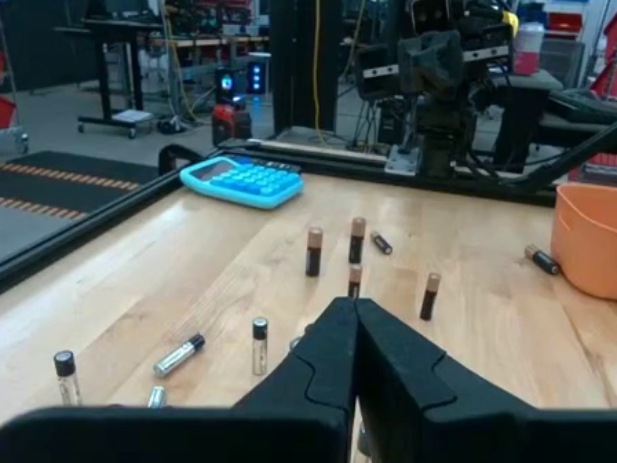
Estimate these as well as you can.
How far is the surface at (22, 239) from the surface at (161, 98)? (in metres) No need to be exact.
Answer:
Approx. 3.2 m.
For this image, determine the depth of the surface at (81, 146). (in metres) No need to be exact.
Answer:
Approx. 3.8 m.
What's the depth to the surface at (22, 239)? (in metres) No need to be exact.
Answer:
Approx. 2.2 m.
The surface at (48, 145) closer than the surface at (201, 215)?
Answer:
No.
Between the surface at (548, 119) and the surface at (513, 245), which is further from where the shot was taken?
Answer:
The surface at (548, 119).
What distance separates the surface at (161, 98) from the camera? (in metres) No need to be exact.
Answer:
Approx. 5.1 m.
